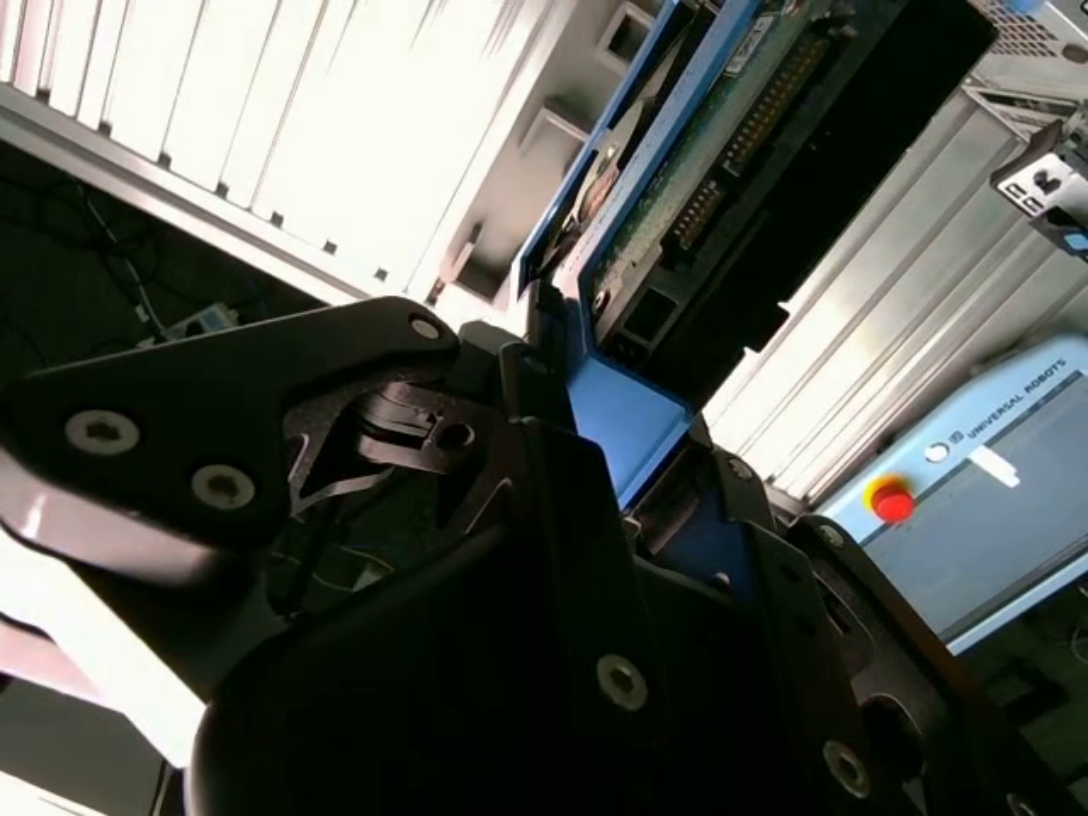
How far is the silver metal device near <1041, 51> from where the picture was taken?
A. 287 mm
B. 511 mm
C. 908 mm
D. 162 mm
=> A
